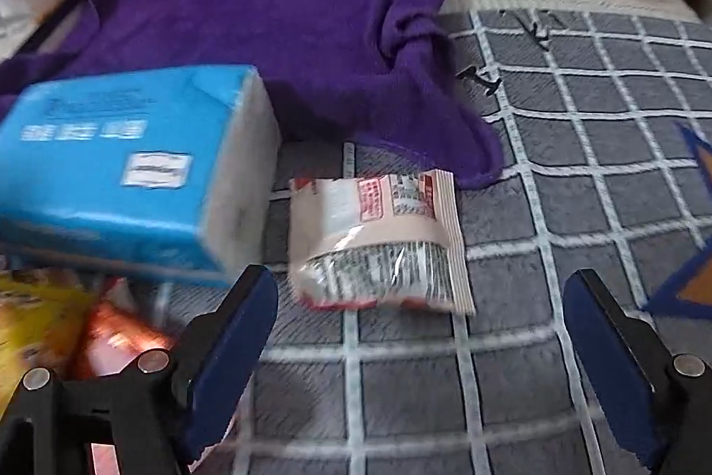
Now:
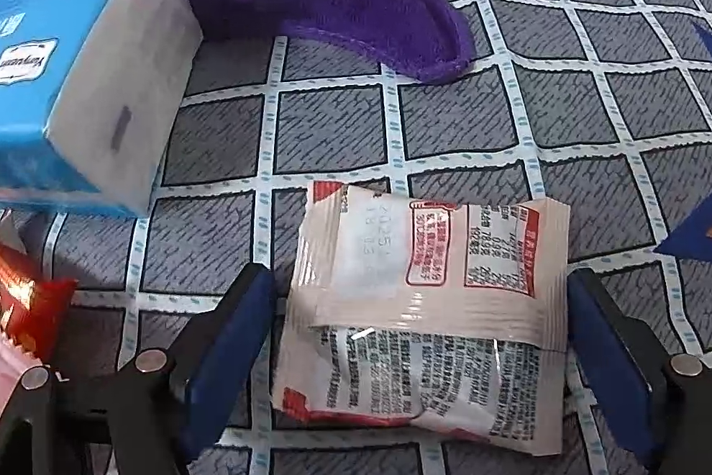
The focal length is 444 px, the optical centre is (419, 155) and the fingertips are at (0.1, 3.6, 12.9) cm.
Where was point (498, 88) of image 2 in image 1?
[520, 191]
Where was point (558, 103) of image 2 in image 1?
[566, 201]
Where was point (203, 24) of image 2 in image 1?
[283, 129]
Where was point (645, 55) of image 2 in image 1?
[635, 156]
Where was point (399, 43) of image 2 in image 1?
[446, 156]
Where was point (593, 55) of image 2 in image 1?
[594, 161]
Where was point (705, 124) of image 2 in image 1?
[679, 213]
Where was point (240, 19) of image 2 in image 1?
[315, 126]
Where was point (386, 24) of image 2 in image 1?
[436, 140]
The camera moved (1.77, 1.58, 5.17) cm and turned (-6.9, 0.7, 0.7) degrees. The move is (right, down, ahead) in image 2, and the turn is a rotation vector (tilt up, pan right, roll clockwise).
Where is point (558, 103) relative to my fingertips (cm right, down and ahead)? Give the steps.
In image 1: (566, 201)
Lens distortion: too large to triangulate
Estimated depth ≈ 15.0 cm
Right of the camera ≈ 4.9 cm
Down from the camera ≈ -1.8 cm
Offset = (right, down, depth) - fingertips = (4.9, -1.8, 15.0) - (0.1, 3.6, 12.9) = (4.8, -5.4, 2.1) cm
Would closing now pinch that exact spot? no
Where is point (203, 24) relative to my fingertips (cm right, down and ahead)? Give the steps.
In image 1: (283, 129)
Lens distortion: too large to triangulate
Estimated depth ≈ 16.4 cm
Right of the camera ≈ -9.0 cm
Down from the camera ≈ -5.5 cm
Offset = (right, down, depth) - fingertips = (-9.0, -5.5, 16.4) - (0.1, 3.6, 12.9) = (-9.1, -9.1, 3.5) cm
Would closing now pinch that exact spot? no
